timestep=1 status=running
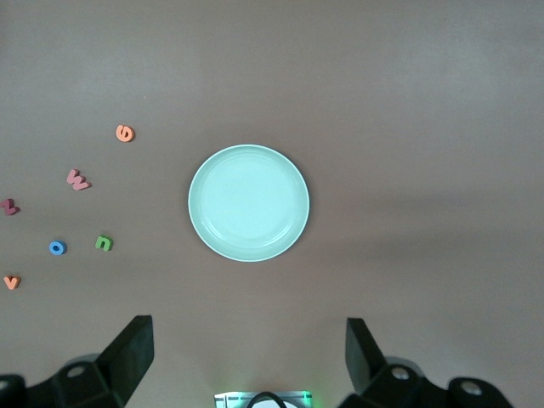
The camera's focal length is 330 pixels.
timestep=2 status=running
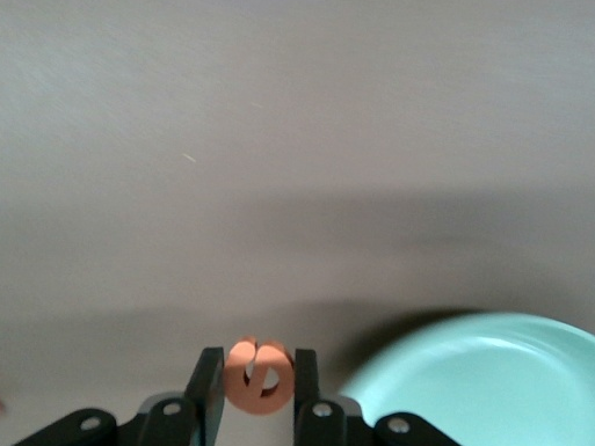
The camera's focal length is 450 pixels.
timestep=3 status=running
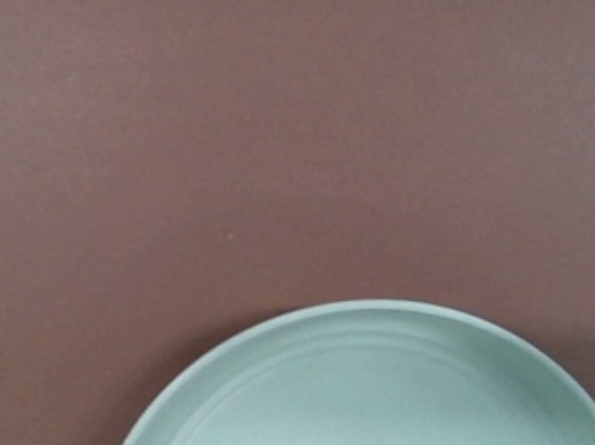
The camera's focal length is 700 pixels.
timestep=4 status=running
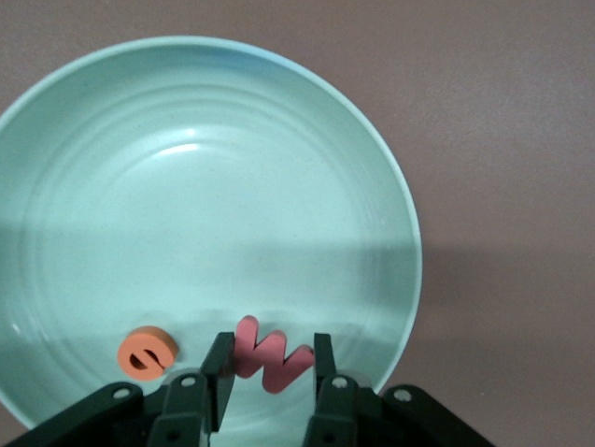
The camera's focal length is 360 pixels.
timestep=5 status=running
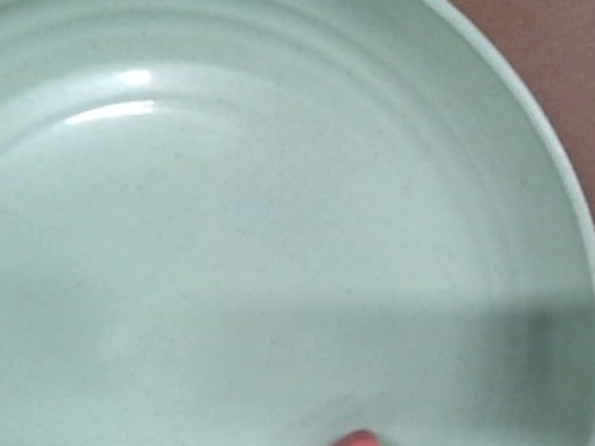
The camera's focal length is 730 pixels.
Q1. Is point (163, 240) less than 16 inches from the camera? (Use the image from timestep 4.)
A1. yep

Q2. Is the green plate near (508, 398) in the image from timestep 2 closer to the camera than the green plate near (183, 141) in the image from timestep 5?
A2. nope

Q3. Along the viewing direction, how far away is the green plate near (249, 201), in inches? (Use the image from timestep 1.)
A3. 22.1 inches

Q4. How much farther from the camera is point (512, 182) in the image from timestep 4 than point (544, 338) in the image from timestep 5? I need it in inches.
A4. 1.1 inches

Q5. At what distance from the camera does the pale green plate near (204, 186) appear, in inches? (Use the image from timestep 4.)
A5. 6.8 inches

